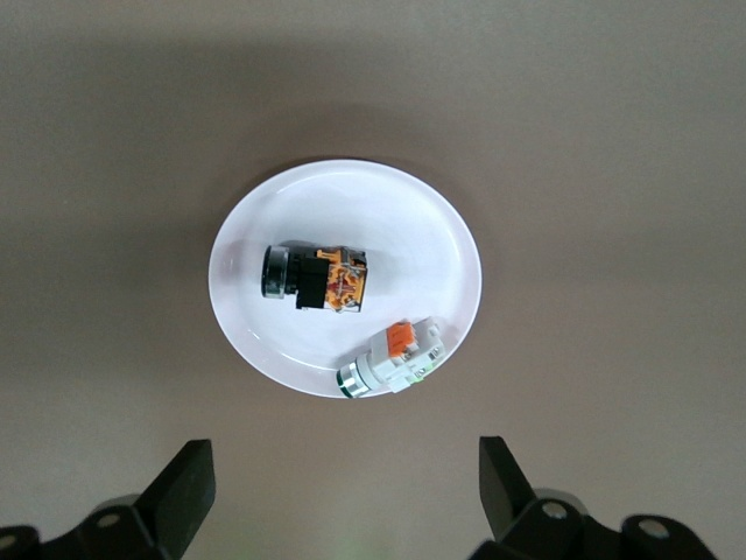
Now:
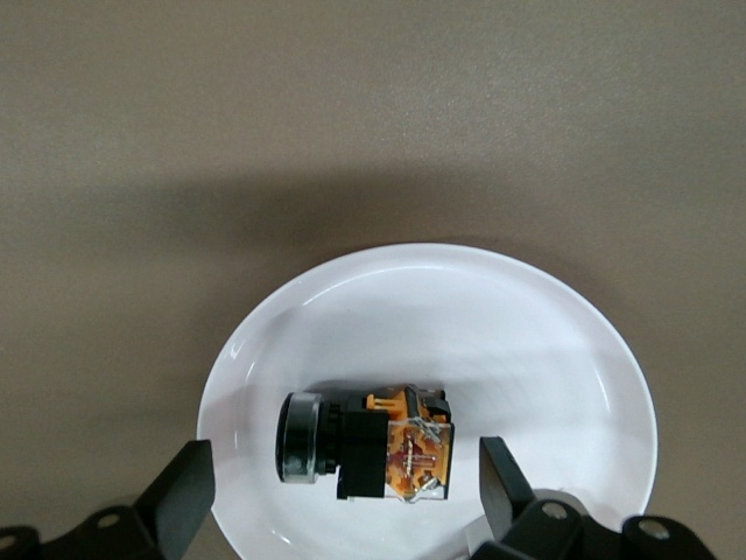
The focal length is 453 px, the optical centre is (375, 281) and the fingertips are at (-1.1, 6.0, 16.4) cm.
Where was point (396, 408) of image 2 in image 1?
[335, 259]
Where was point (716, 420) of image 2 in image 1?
[519, 283]
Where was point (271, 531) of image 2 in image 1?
[248, 331]
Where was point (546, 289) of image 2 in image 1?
[430, 196]
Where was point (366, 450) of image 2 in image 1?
[315, 279]
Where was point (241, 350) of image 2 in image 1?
[238, 218]
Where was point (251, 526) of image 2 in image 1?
[238, 327]
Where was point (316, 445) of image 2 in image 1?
[285, 277]
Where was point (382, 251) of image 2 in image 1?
[333, 162]
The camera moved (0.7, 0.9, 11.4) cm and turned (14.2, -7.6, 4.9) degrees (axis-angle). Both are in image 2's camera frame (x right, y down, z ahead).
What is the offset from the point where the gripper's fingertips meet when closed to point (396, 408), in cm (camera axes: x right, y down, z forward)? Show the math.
In image 1: (335, 259)
Lens distortion: small
Corrected for the turn = (335, 259) rotated by (-14.2, 7.6, -4.9) degrees = (398, 373)
Shift in y = 373 - 408 = -35 px
Pixels from centre = 373 - 281 = 92 px
Depth = (focal length * move down - pixels from centre * move ahead) / shift = (453 * 0.9 - 92 * 11.4) / (-35) = (407.7 - 1048.8) / (-35) = -641.1 / (-35) = 18.3 cm
Right of the camera = (x - centre x) * depth / focal length = (396 - 375) * 18.3 / 453 = 0.8 cm
Down from the camera = (y - centre y) * depth / focal length = (408 - 281) * 18.3 / 453 = 5.1 cm
From the fingertips = (right, down, depth) - fingertips = (0.8, 5.1, 18.3) - (-1.1, 6.0, 16.4) = (1.9, -0.9, 1.9) cm
Is that point where the fingertips would close? no
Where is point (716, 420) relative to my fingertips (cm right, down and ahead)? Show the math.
In image 1: (519, 283)
Lens distortion: small
Corrected for the turn = (519, 283) rotated by (-14.2, 7.6, -4.9) degrees = (599, 385)
Shift in x = 599 - 716 = -117 px
Pixels from centre = 599 - 375 = 224 px
Depth = (focal length * move right - pixels from centre * move ahead) / shift = (453 * 0.7 - 224 * 11.4) / (-117) = (317.1 - 2553.6) / (-117) = -2236.5 / (-117) = 19.1 cm
Right of the camera ~ 14.6 cm
Down from the camera ~ 5.9 cm
From the fingertips = (right, down, depth) - fingertips = (14.6, 5.9, 19.1) - (-1.1, 6.0, 16.4) = (15.7, -0.1, 2.7) cm
Is that point where the fingertips would close? no
